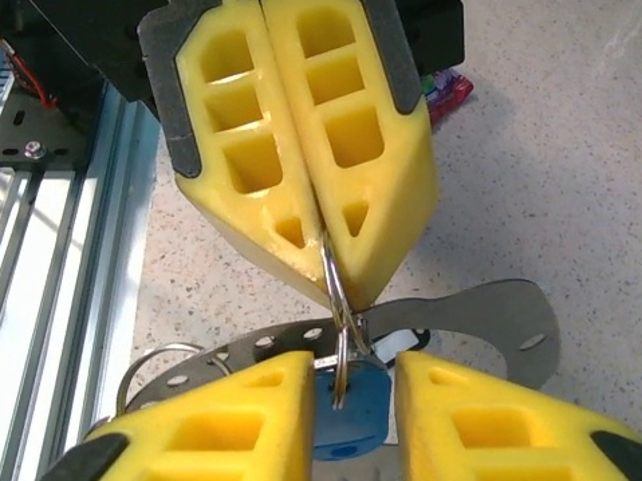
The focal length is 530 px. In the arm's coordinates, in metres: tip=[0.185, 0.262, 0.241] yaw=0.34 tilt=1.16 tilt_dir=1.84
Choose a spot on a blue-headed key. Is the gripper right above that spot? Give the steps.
Blue-headed key: pixel (353, 426)
Spot straight below the gripper: (349, 392)
Error right in the picture ≈ 0.002 m
Error up in the picture ≈ -0.003 m
Picture right, in the arm's axes = (cos(yaw), sin(yaw)) = (cos(0.34), sin(0.34)) = (0.943, 0.333)
Picture up, in the arm's axes = (-sin(yaw), cos(yaw)) = (-0.333, 0.943)
Move = error right × picture right + error up × picture up = 0.002 × (0.943, 0.333) + (-0.003) × (-0.333, 0.943) = (0.003, -0.002) m
New position = tip + move = (0.185, 0.262) + (0.003, -0.002) = (0.188, 0.260) m
Length of the move = √(0.003² + (-0.002)²) = 0.004 m
Lined up (within 0.02 m)? 0.004 < 0.02, so yes
